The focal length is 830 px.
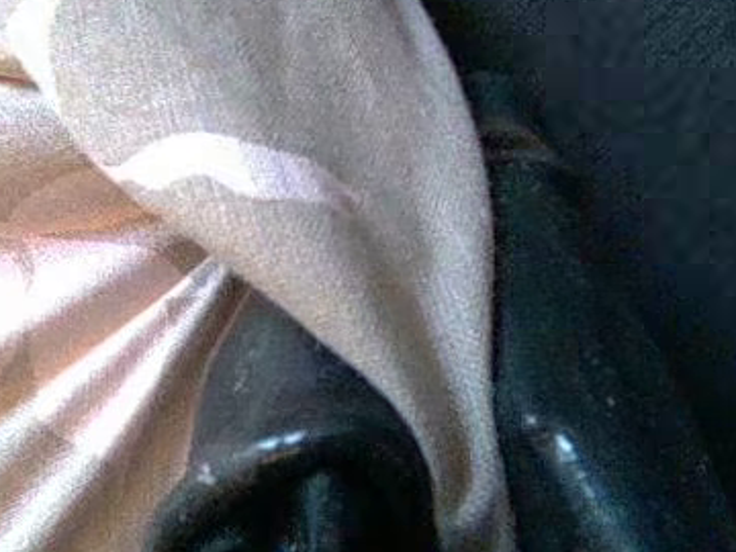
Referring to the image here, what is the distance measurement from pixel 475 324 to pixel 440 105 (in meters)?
0.02

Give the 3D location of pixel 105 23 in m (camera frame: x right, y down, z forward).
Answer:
(-0.020, -0.019, 0.061)

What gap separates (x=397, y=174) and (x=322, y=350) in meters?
0.01

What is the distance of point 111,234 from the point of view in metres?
0.08

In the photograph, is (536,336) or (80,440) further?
(80,440)

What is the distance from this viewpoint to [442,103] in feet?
0.23

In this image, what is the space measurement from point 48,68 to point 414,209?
30 mm

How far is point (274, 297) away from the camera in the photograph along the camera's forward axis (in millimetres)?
58

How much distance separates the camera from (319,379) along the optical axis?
5.6 cm

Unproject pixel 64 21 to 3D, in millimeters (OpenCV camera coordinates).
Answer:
(-23, -19, 62)

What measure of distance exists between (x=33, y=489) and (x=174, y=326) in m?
0.02

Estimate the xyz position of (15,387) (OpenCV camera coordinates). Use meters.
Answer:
(-0.035, 0.011, 0.082)

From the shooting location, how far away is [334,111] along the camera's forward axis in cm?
6.4

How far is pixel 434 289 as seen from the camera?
61 millimetres

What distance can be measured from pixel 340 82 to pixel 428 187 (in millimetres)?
12

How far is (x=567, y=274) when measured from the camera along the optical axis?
2.35 inches

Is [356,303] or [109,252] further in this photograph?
[109,252]

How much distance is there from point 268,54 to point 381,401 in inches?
1.14

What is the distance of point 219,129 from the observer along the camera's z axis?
60 mm

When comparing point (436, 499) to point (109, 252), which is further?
point (109, 252)

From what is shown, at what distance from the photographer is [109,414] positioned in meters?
0.08
